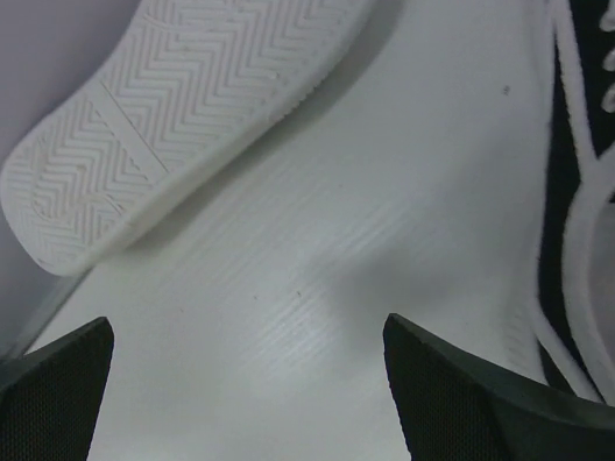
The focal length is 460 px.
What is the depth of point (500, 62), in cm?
20.2
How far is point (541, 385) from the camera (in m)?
0.09
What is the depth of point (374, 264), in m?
0.23
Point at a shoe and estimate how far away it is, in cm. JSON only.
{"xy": [210, 65], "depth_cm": 21.0}
